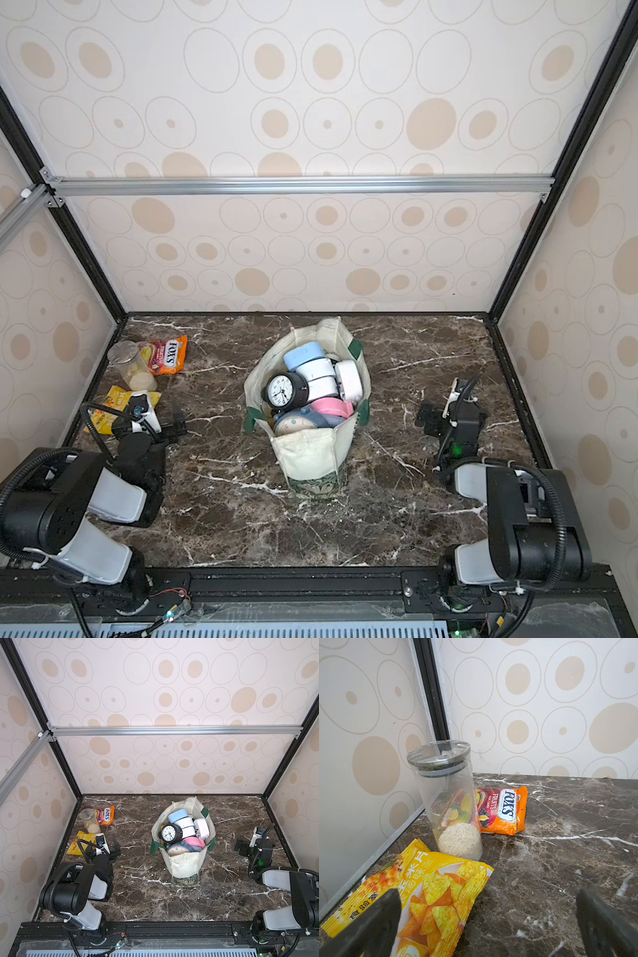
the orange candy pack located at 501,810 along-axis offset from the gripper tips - 20.1 cm
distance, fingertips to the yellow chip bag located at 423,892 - 12.0 cm
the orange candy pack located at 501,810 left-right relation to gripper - right
